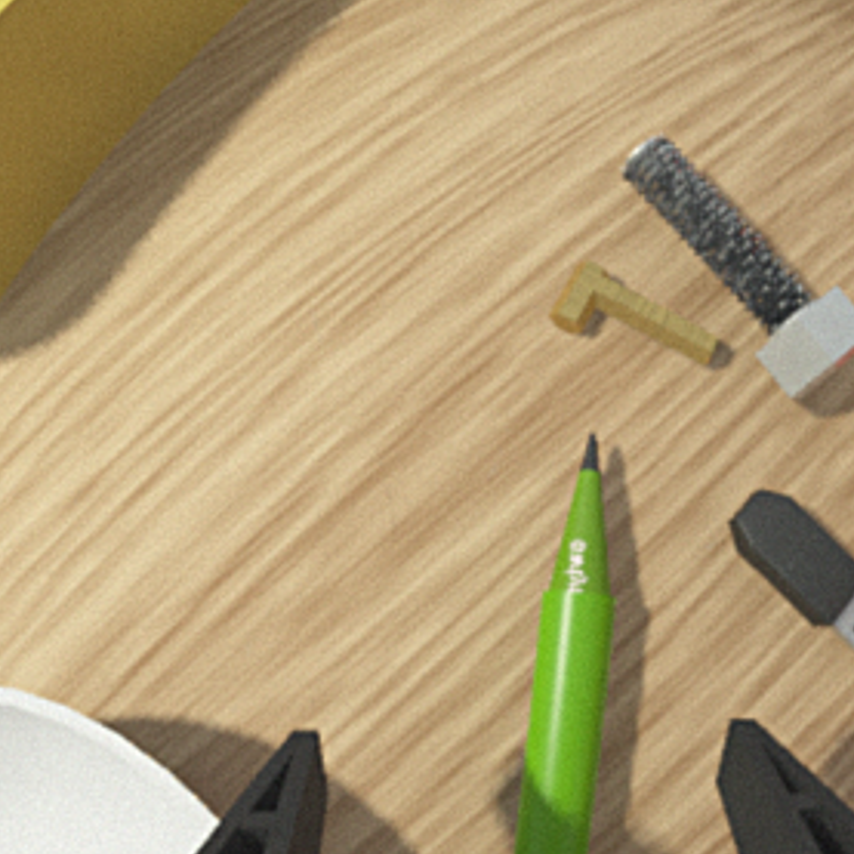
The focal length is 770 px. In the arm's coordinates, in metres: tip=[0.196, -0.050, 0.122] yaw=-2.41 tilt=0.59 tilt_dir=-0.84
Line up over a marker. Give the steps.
Marker: at (556, 800)
Going straight down, the gripper lands at: (510, 730)
Gap right in the image ≈ 0.008 m
Gap up in the image ≈ -0.012 m
Image right, in the arm's axes = (cos(yaw), sin(yaw)) = (cos(-2.41), sin(-2.41)) = (-0.744, -0.668)
Image up, in the arm's axes = (-sin(yaw), cos(yaw)) = (0.668, -0.744)
Move = gap right × image right + gap up × image up = 0.008 × (-0.744, -0.668) + (-0.012) × (0.668, -0.744) = (-0.014, 0.004) m
Target = tip + move = (0.196, -0.050) + (-0.014, 0.004) = (0.182, -0.046) m
Distance to move = √((-0.014)² + 0.004²) = 0.015 m
Already lined up (within 0.02 m)? 0.015 < 0.02, so yes
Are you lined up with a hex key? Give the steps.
Hex key: at (627, 309)
Going straight down, the gripper lands at: (510, 730)
Gap right in the image ≈ 0.029 m
Gap up in the image ≈ 0.094 m
Image right, in the arm's axes = (cos(yaw), sin(yaw)) = (cos(-2.41), sin(-2.41)) = (-0.744, -0.668)
Image up, in the arm's axes = (-sin(yaw), cos(yaw)) = (0.668, -0.744)
Move = gap right × image right + gap up × image up = 0.029 × (-0.744, -0.668) + 0.094 × (0.668, -0.744) = (0.041, -0.089) m
Target = tip + move = (0.196, -0.050) + (0.041, -0.089) = (0.237, -0.139) m
Distance to move = √(0.041² + (-0.089)²) = 0.098 m
Lined up (within 0.02 m)? 0.098 ≥ 0.02, so no
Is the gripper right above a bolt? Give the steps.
Bolt: at (750, 269)
Going straight down, the gripper lands at: (510, 730)
Gap right in the image ≈ 0.057 m
Gap up in the image ≈ 0.101 m
Image right, in the arm's axes = (cos(yaw), sin(yaw)) = (cos(-2.41), sin(-2.41)) = (-0.744, -0.668)
Image up, in the arm's axes = (-sin(yaw), cos(yaw)) = (0.668, -0.744)
Move = gap right × image right + gap up × image up = 0.057 × (-0.744, -0.668) + 0.101 × (0.668, -0.744) = (0.025, -0.113) m
Target = tip + move = (0.196, -0.050) + (0.025, -0.113) = (0.221, -0.163) m
Distance to move = √(0.025² + (-0.113)²) = 0.116 m
Lined up (within 0.02 m)? 0.116 ≥ 0.02, so no
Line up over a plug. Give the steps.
Plug: at (809, 568)
Going straight down, the gripper lands at: (510, 730)
Gap right in the image ≈ 0.066 m
Gap up in the image ≈ 0.033 m
Image right, in the arm's axes = (cos(yaw), sin(yaw)) = (cos(-2.41), sin(-2.41)) = (-0.744, -0.668)
Image up, in the arm's axes = (-sin(yaw), cos(yaw)) = (0.668, -0.744)
Move = gap right × image right + gap up × image up = 0.066 × (-0.744, -0.668) + 0.033 × (0.668, -0.744) = (-0.027, -0.069) m
Target = tip + move = (0.196, -0.050) + (-0.027, -0.069) = (0.169, -0.119) m
Distance to move = √((-0.027)² + (-0.069)²) = 0.074 m
Already lined up (within 0.02 m)? 0.074 ≥ 0.02, so no
